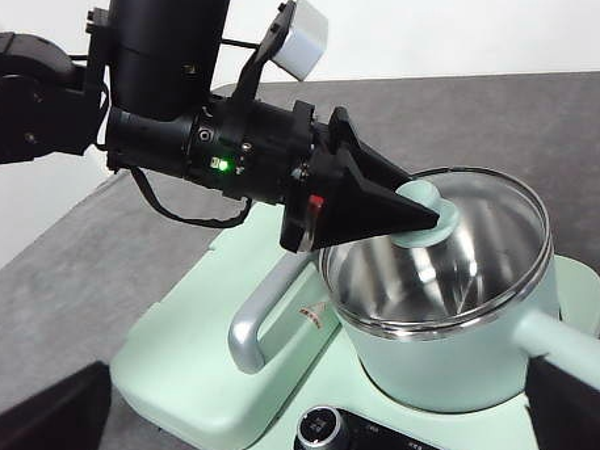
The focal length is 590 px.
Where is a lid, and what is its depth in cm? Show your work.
Pixel: (381, 301)
Opposite edges: (336, 305), (539, 200)
Apparent size = sqrt((539 - 336)^2 + (305 - 200)^2) = 229 px
Actual size: about 15.1 cm
Depth = focal length * actual size / apparent size = 590 * 15.1 / 229 = 38.9 cm
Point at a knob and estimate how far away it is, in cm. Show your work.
Pixel: (323, 432)
Opposite edges: (301, 445), (344, 423)
Apparent size = sqrt((344 - 301)^2 + (445 - 423)^2) = 48 px
Actual size: about 3.3 cm
Depth = focal length * actual size / apparent size = 590 * 3.3 / 48 = 40.6 cm
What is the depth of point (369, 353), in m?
0.400
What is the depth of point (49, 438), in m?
0.098
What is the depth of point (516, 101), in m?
0.751
